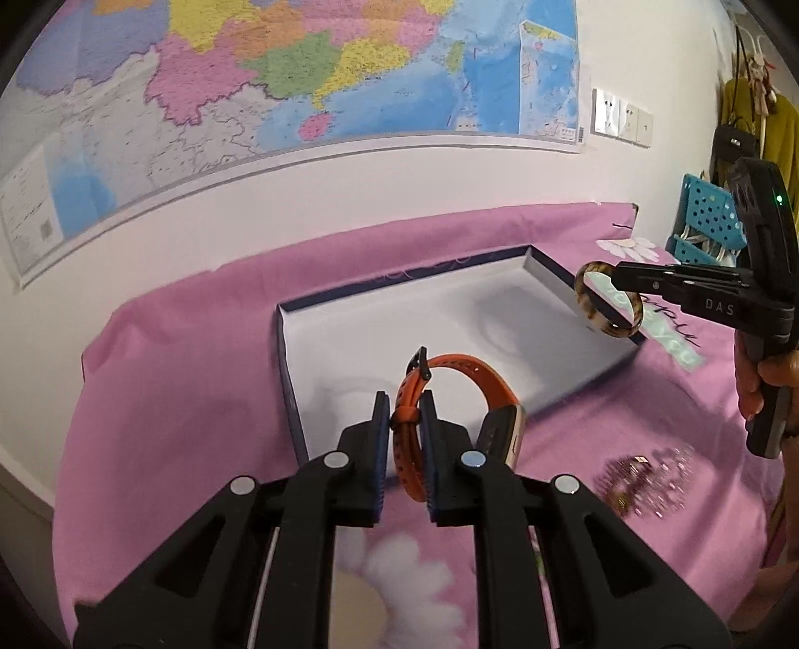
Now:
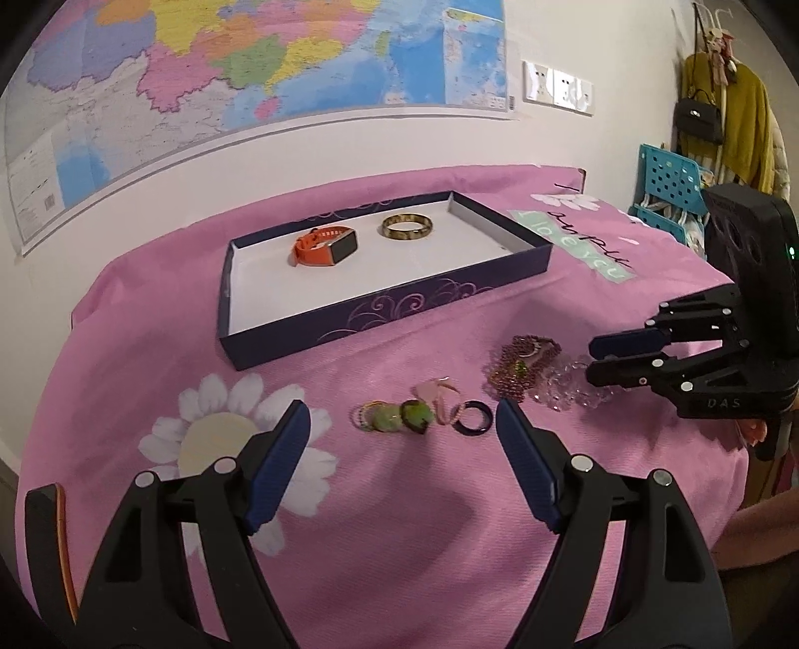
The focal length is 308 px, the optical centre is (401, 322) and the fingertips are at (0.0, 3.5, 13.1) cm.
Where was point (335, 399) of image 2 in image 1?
[452, 550]
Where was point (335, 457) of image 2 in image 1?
[461, 609]
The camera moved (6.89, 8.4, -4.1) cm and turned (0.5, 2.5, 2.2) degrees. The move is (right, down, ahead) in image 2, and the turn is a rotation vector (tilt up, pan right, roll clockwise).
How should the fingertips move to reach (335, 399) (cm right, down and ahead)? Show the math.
In image 1: (452, 550)
Lens distortion: too large to triangulate
Estimated depth ≈ 18.1 cm
Right of the camera ≈ -4.0 cm
Down from the camera ≈ 4.7 cm
From the fingertips = (right, down, depth) − fingertips = (-4.0, 4.7, 18.1) − (0.0, 3.5, 13.1) = (-4.0, 1.2, 5.0) cm
Between the fingers? no
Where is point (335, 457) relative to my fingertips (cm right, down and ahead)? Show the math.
In image 1: (461, 609)
Lens distortion: too large to triangulate
Estimated depth ≈ 15.0 cm
Right of the camera ≈ -3.5 cm
Down from the camera ≈ 7.2 cm
From the fingertips = (right, down, depth) − fingertips = (-3.5, 7.2, 15.0) − (0.0, 3.5, 13.1) = (-3.5, 3.7, 1.9) cm
Between the fingers? no
